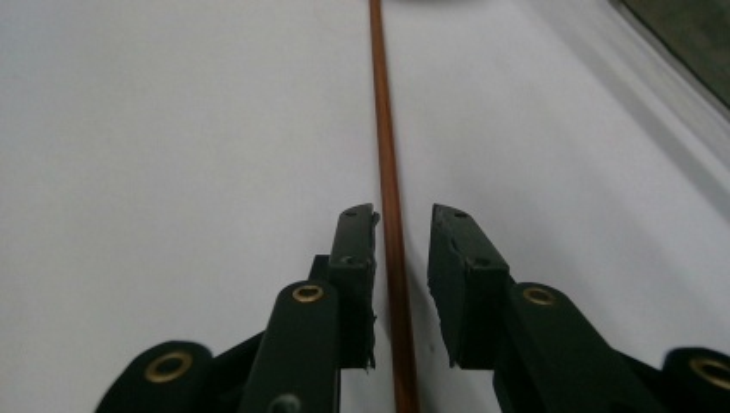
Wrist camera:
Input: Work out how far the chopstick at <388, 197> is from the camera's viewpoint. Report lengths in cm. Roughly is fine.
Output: 13 cm
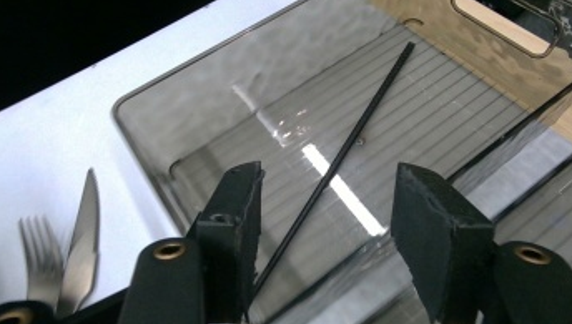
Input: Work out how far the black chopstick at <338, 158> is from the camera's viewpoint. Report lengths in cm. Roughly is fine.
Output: 26 cm
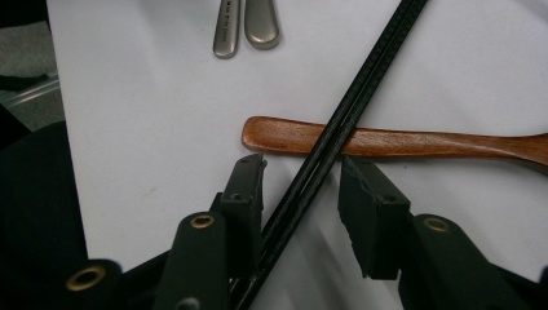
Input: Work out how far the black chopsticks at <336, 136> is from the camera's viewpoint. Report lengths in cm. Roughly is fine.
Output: 11 cm
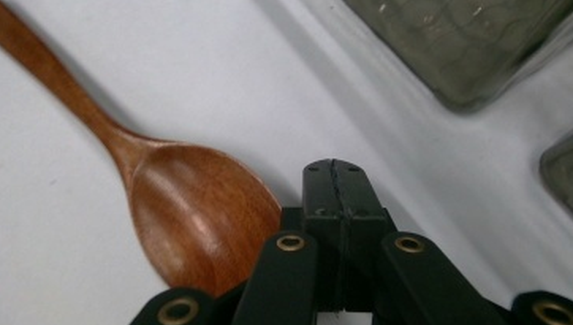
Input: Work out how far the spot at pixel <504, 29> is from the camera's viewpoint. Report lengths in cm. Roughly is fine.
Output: 9 cm
